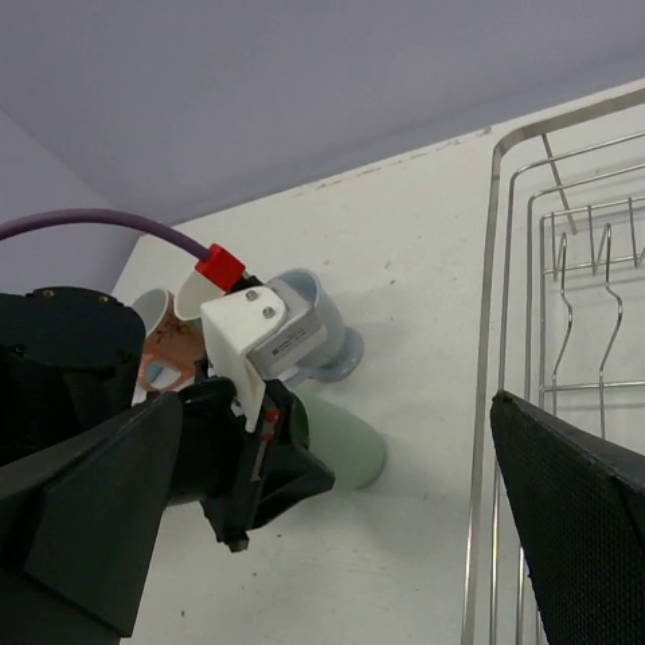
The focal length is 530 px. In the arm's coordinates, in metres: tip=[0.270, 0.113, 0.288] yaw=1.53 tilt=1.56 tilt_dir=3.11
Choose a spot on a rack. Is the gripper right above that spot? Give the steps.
Rack: at (620, 276)
Spot straight below the gripper: (567, 590)
Gap right in the image ≈ 0.101 m
Gap up in the image ≈ 0.221 m
Image right, in the arm's axes = (cos(yaw), sin(yaw)) = (cos(1.53), sin(1.53)) = (0.041, 0.999)
Image up, in the arm's axes = (-sin(yaw), cos(yaw)) = (-0.999, 0.041)
Move = gap right × image right + gap up × image up = 0.101 × (0.041, 0.999) + 0.221 × (-0.999, 0.041) = (-0.217, 0.110) m
New position = tip + move = (0.270, 0.113) + (-0.217, 0.110) = (0.053, 0.223) m
Distance to move = √((-0.217)² + 0.110²) = 0.243 m
Lined up (within 0.02 m)? 0.243 ≥ 0.02, so no
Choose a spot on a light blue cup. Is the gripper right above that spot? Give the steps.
Light blue cup: at (340, 352)
Spot straight below the gripper: (567, 590)
Gap right in the image ≈ -0.152 m
Gap up in the image ≈ 0.230 m
Image right, in the arm's axes = (cos(yaw), sin(yaw)) = (cos(1.53), sin(1.53)) = (0.041, 0.999)
Image up, in the arm's axes = (-sin(yaw), cos(yaw)) = (-0.999, 0.041)
Move = gap right × image right + gap up × image up = -0.152 × (0.041, 0.999) + 0.230 × (-0.999, 0.041) = (-0.236, -0.142) m
New position = tip + move = (0.270, 0.113) + (-0.236, -0.142) = (0.034, -0.029) m
Distance to move = √((-0.236)² + (-0.142)²) = 0.275 m
Lined up (within 0.02 m)? 0.275 ≥ 0.02, so no
